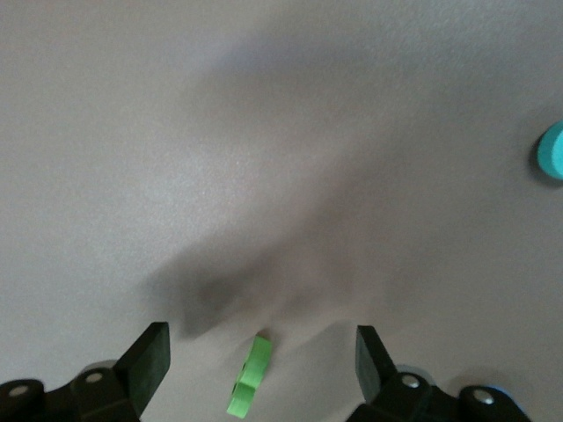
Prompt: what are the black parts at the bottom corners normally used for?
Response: gripping and picking up objects

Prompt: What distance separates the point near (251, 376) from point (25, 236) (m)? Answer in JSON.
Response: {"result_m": 0.119}

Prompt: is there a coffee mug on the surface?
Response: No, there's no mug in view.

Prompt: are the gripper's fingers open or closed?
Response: open

